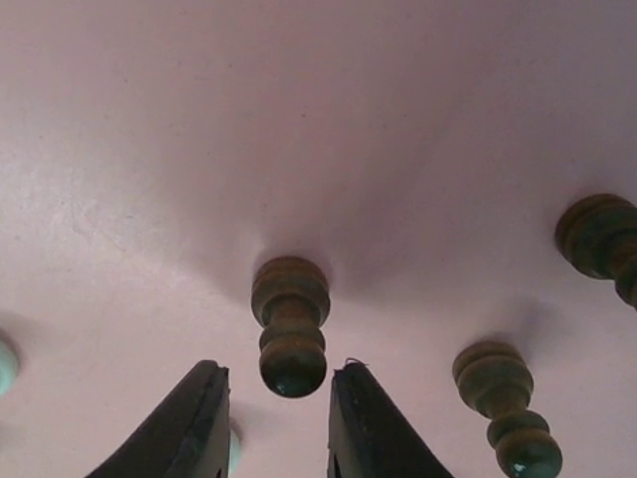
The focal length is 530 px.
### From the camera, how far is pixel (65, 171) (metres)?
0.097 m

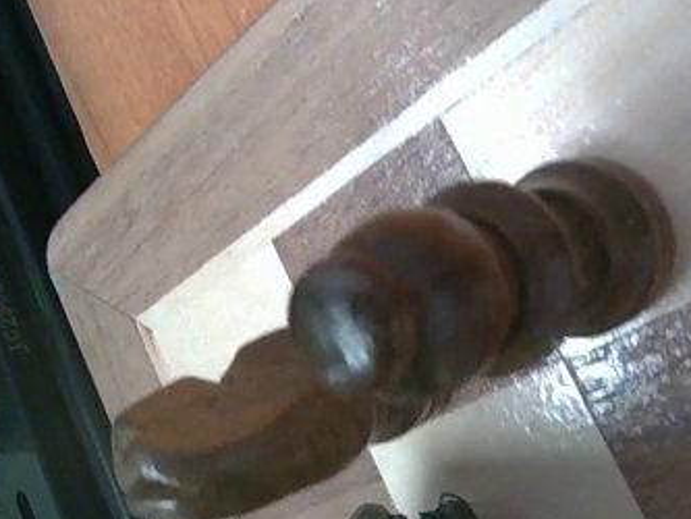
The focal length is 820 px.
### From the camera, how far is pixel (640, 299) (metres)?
0.072 m

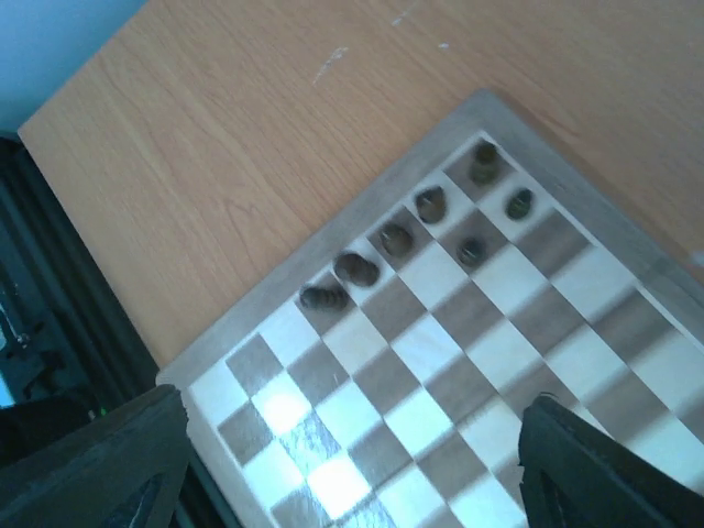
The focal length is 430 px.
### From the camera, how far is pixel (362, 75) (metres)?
0.307 m

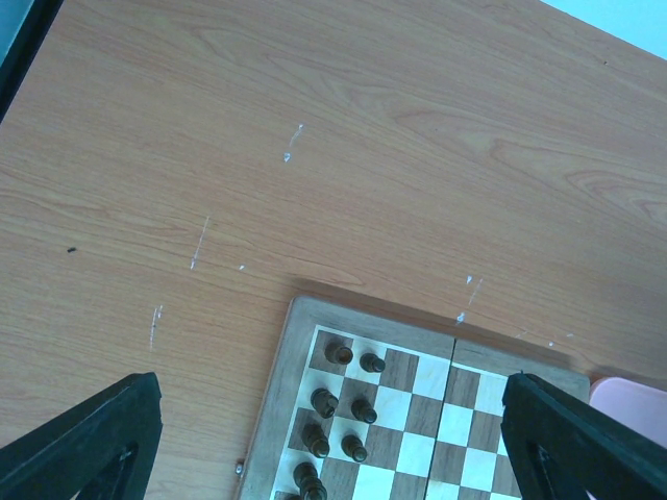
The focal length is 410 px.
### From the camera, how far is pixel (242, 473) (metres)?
0.318 m

